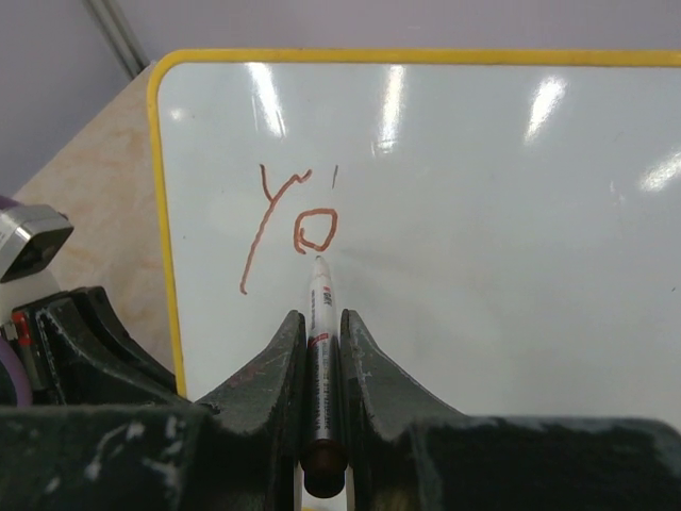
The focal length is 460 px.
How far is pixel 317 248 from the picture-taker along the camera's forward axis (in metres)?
0.24

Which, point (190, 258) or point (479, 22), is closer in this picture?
point (190, 258)

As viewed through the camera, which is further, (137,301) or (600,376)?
(137,301)

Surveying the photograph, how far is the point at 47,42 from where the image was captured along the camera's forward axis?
60.8 centimetres

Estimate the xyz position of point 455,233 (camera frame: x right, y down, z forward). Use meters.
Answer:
(0.055, -0.010, 0.218)

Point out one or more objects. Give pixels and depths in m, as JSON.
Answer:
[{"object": "slim marker", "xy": [319, 279], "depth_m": 0.175}, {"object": "whiteboard", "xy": [548, 266], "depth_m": 0.211}]

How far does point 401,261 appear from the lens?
230 mm

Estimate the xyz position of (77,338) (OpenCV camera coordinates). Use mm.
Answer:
(-161, 50, 278)

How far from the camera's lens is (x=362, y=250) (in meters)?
0.23

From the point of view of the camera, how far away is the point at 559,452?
3.3 centimetres

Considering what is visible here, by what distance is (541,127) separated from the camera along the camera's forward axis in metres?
0.19

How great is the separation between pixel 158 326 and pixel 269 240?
242 millimetres

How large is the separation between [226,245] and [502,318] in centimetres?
14.9

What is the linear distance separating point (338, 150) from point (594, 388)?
170 millimetres

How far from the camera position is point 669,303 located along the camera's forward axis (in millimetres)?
201

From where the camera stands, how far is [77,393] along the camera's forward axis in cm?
28.5

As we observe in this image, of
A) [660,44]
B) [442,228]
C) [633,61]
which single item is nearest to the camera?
[633,61]

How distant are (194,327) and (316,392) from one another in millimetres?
194
